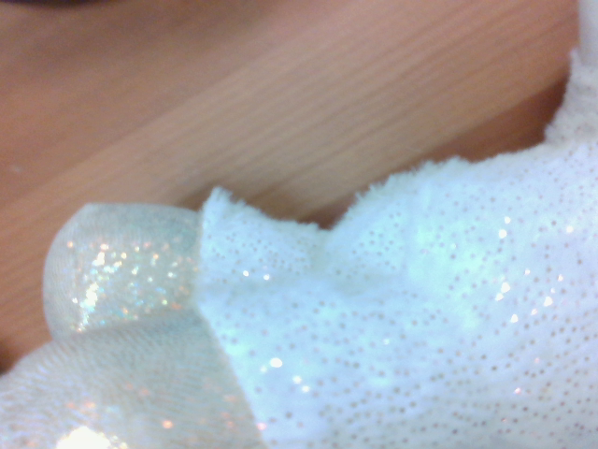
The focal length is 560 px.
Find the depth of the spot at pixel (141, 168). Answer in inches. 8.2 inches
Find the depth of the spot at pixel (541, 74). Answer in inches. 7.4 inches
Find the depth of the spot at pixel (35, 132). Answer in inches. 8.3 inches
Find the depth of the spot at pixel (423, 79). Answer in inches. 7.6 inches
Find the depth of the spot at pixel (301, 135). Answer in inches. 7.8 inches
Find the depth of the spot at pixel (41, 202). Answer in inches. 8.4 inches
